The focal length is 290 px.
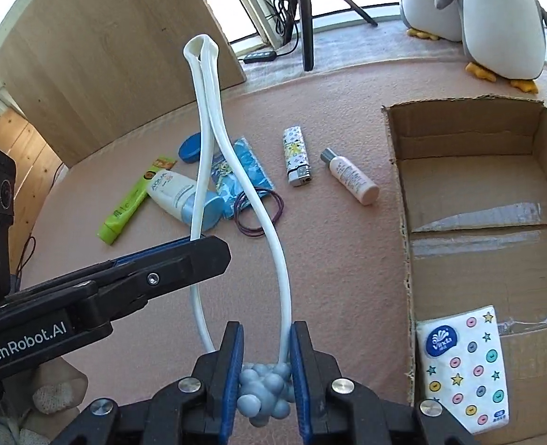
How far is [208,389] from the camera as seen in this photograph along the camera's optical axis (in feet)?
0.24

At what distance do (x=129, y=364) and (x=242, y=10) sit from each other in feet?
2.05

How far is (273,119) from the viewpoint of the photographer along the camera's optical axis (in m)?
0.36

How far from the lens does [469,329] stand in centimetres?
13.3

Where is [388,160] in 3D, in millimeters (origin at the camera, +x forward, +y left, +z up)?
(262, -110, 62)

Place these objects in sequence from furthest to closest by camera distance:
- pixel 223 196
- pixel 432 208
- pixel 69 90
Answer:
pixel 69 90, pixel 223 196, pixel 432 208

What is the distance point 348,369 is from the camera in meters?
0.18

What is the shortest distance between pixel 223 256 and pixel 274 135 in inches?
9.98

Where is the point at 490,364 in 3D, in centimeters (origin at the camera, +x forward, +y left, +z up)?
(11.7, -12.7, -7.6)

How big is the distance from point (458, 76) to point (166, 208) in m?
0.41

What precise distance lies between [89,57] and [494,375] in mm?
704

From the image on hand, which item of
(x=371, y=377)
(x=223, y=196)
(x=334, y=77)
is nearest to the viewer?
(x=371, y=377)

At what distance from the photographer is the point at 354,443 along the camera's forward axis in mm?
51

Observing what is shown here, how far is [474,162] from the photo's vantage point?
218 millimetres

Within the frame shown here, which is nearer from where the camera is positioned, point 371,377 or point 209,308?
point 371,377

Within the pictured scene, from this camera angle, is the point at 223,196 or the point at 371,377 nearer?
the point at 371,377

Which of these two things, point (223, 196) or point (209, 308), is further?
point (223, 196)

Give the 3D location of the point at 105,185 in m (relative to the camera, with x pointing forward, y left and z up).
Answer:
(0.473, 0.309, 0.077)

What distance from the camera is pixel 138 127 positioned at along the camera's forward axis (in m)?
0.54

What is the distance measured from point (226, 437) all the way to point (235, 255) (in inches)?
8.43

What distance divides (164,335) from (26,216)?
65.1 centimetres

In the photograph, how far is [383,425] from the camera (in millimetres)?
56

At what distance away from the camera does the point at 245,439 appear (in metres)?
0.18
